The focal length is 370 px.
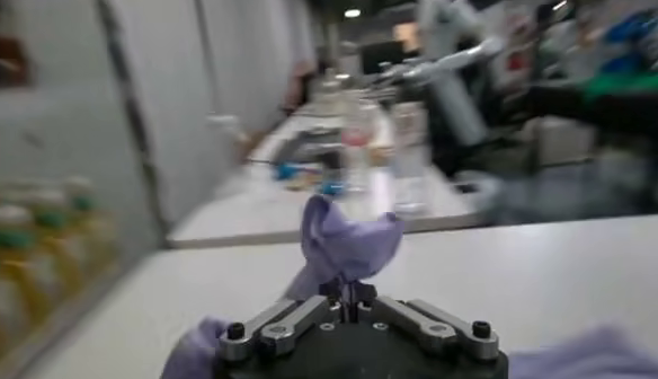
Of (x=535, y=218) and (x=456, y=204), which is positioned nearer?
(x=456, y=204)

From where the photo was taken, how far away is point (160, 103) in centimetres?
218.5

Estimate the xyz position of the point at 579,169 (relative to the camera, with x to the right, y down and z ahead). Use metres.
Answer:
(2.112, -0.164, 3.103)

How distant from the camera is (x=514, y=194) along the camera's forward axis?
280.2cm

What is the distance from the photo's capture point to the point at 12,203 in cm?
58.6

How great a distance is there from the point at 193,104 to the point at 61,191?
6.692 ft

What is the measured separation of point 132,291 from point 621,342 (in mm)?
611

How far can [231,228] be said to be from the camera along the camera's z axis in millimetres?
742

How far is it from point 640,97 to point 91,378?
8.166 ft

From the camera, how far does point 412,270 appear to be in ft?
1.722

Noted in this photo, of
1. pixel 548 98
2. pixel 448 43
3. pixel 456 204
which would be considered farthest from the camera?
pixel 548 98

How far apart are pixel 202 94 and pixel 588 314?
8.928 feet

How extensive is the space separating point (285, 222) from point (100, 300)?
0.370 meters

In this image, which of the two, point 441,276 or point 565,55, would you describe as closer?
point 441,276

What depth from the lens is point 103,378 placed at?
385 mm

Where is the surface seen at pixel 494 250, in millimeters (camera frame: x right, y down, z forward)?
(246, 92, 550)

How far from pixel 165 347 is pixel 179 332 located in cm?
2.7

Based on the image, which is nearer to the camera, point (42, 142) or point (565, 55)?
point (42, 142)

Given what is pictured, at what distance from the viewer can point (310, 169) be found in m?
1.045

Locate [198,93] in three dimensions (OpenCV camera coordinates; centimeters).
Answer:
(-93.5, -69.0, 265.9)

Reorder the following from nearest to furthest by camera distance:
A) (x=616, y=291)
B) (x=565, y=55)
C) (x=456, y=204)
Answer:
(x=616, y=291) < (x=456, y=204) < (x=565, y=55)

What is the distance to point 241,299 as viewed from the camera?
0.502 meters

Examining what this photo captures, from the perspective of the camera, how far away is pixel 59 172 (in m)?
0.761
